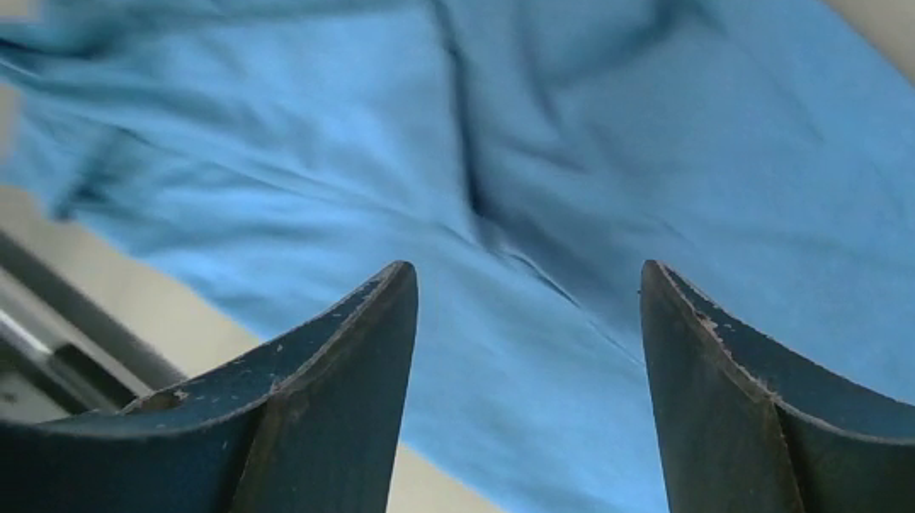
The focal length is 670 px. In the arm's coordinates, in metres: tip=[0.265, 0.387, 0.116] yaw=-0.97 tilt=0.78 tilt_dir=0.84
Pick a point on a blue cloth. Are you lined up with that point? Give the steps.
Blue cloth: pixel (504, 75)
Spot straight below the gripper: (587, 212)
Gap right in the picture ≈ -0.027 m
Gap up in the picture ≈ 0.047 m
Picture right, in the arm's axes = (cos(yaw), sin(yaw)) = (cos(-0.97), sin(-0.97)) = (0.565, -0.825)
Picture up, in the arm's axes = (-sin(yaw), cos(yaw)) = (0.825, 0.565)
Move = gap right * picture right + gap up * picture up = -0.027 * (0.565, -0.825) + 0.047 * (0.825, 0.565) = (0.024, 0.049) m
Target = tip + move = (0.265, 0.387) + (0.024, 0.049) = (0.289, 0.436) m
Distance to move = sqrt(0.024^2 + 0.049^2) = 0.055 m
Lined up (within 0.02 m)? 0.055 >= 0.02, so no
